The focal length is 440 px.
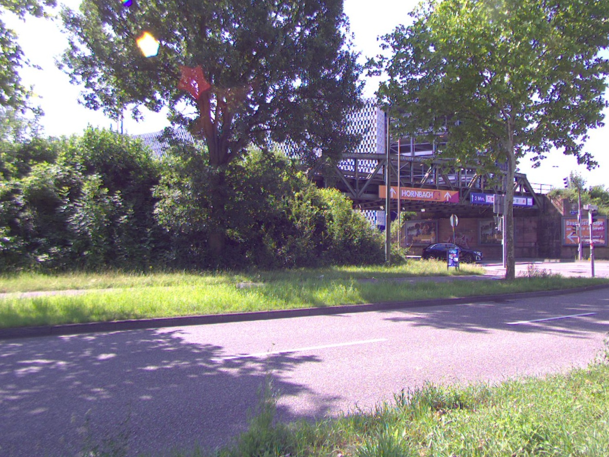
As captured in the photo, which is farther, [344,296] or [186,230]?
[186,230]

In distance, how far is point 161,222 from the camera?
23984mm

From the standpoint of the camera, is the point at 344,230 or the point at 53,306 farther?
the point at 344,230

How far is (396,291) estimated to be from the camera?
11.9m

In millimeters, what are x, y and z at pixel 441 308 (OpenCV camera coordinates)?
(3282, 1831, 10361)

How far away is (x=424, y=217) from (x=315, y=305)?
43371 millimetres

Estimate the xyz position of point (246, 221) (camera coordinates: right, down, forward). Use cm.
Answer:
(-320, -37, 2465)

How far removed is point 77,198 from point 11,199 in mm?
2654

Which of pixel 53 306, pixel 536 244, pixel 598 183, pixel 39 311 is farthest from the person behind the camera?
pixel 598 183

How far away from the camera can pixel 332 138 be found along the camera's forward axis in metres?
20.8

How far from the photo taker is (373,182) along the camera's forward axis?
37.9 m

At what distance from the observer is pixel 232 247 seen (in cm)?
2137

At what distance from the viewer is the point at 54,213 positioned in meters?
20.7

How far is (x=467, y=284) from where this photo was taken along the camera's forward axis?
47.9 ft

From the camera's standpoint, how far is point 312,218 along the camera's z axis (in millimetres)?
25376

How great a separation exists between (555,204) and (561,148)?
3098 cm

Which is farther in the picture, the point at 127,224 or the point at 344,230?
the point at 344,230

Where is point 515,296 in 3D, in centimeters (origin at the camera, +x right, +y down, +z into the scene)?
(626, 194, 1281)

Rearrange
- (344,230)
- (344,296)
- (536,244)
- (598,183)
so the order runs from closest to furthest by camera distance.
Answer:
1. (344,296)
2. (344,230)
3. (536,244)
4. (598,183)

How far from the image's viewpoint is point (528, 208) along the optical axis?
47.4 m

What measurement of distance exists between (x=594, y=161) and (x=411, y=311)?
12858mm

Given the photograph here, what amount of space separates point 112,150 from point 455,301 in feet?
64.5

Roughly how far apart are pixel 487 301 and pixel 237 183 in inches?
538
